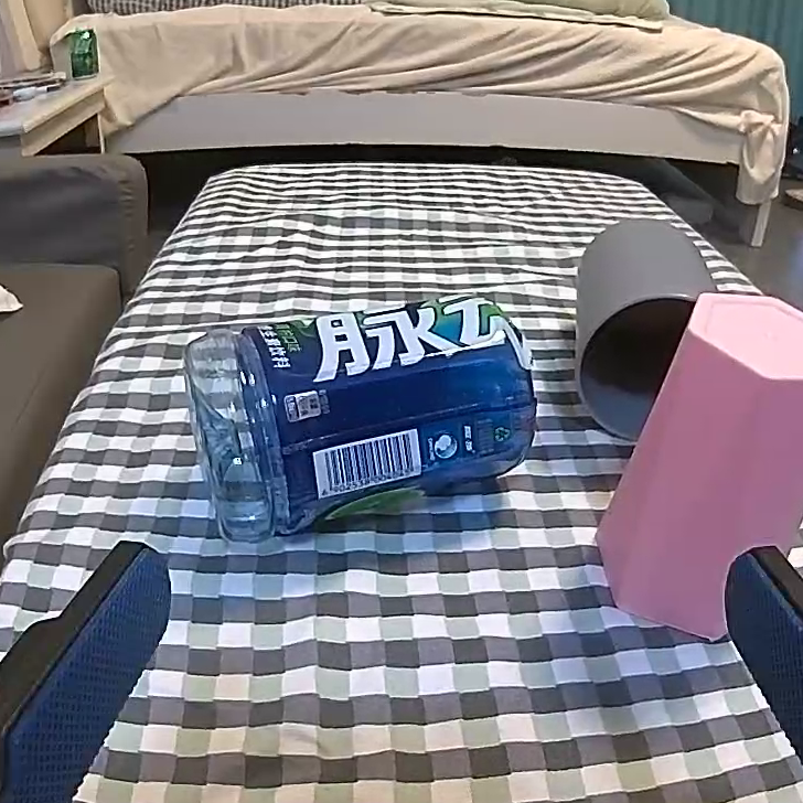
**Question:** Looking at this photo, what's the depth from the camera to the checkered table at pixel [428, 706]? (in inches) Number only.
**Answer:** 6.8

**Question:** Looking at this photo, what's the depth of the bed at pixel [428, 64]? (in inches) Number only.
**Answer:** 60.6

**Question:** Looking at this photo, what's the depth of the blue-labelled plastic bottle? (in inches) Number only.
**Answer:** 8.0

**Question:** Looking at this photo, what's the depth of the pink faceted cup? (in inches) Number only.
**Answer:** 6.8

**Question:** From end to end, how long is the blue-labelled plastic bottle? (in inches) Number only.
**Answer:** 4.3

